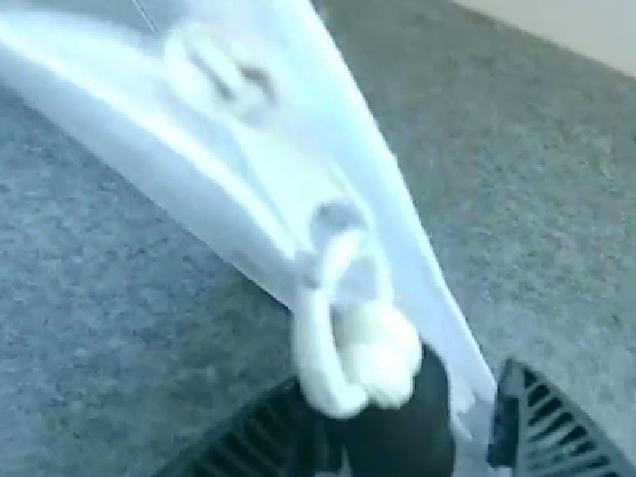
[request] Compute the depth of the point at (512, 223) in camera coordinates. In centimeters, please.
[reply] 32.3 cm.
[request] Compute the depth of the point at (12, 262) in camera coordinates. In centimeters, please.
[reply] 28.8 cm.
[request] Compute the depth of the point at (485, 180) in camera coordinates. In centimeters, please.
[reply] 34.5 cm.
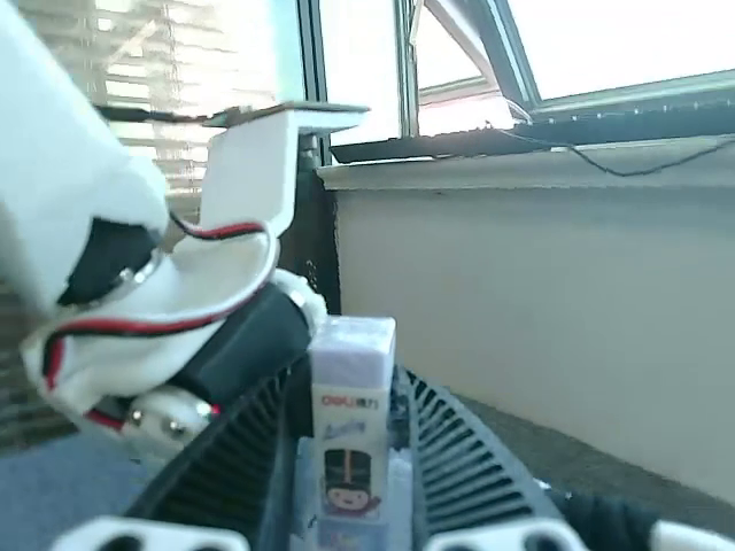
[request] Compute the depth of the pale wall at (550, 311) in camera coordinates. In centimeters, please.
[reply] 49.5 cm.
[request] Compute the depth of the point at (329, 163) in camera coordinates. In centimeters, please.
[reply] 70.0 cm.
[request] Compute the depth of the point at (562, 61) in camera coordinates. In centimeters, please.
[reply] 87.3 cm.
